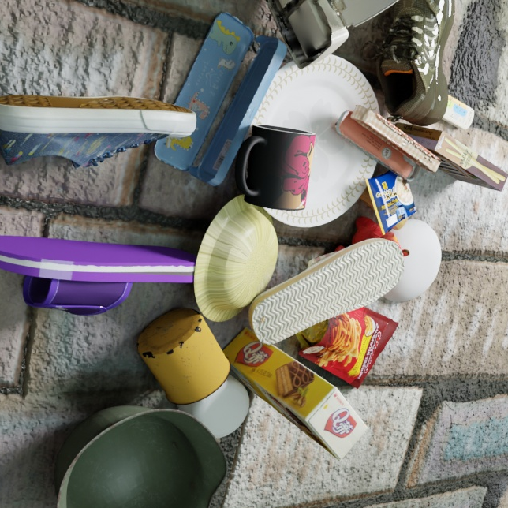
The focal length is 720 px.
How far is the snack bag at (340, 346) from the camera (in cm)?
121.7
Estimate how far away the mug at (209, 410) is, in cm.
106.1
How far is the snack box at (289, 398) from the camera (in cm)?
104.2
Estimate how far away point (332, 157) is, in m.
1.019
